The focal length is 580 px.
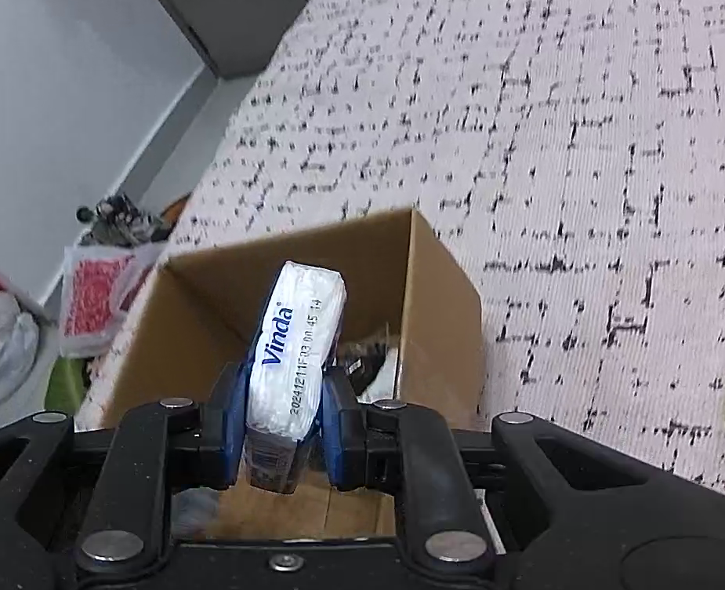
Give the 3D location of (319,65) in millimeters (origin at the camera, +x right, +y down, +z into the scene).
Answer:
(-38, -216, 523)

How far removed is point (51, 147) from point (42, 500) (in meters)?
1.422

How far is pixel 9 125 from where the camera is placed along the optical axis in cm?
113.9

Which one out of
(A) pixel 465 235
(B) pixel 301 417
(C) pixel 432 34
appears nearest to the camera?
(B) pixel 301 417

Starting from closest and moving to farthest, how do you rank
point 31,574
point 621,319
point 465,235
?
point 31,574 < point 621,319 < point 465,235

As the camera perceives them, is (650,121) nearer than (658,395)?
No

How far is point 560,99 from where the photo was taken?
0.363 meters

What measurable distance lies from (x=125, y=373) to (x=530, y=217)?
0.235 m

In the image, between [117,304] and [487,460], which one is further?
[117,304]

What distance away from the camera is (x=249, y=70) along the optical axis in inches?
64.11

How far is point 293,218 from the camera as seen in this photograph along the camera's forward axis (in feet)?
1.400

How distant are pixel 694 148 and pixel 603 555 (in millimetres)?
305

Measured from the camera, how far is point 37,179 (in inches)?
48.14

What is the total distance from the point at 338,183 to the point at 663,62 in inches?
9.88

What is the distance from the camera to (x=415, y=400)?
0.676ft

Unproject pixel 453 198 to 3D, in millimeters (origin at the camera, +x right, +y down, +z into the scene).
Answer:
(57, -59, 361)

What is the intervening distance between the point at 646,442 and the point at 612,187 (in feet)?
0.485

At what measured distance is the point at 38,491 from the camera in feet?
0.217

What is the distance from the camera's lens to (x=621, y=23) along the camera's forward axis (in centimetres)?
37.5

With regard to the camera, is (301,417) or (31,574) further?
(301,417)

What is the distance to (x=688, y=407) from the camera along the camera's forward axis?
225 mm

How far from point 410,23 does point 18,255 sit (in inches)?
43.93

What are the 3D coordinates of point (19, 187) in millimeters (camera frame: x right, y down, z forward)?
(-795, -241, 1184)
